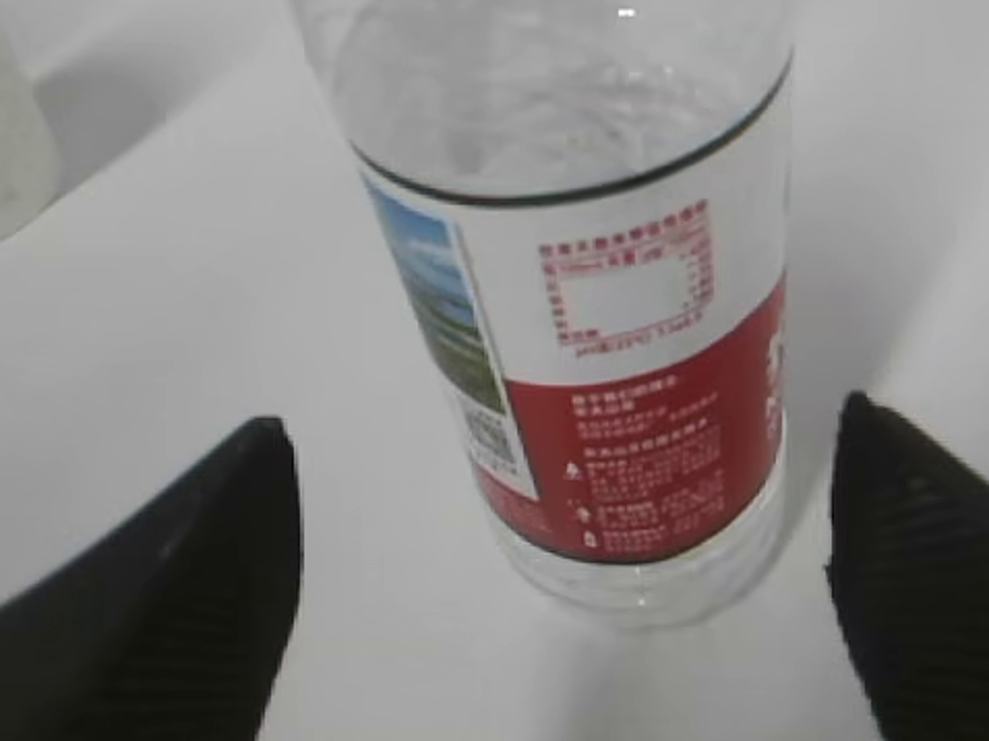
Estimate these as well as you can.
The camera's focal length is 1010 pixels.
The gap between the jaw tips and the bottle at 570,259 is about 1 in.
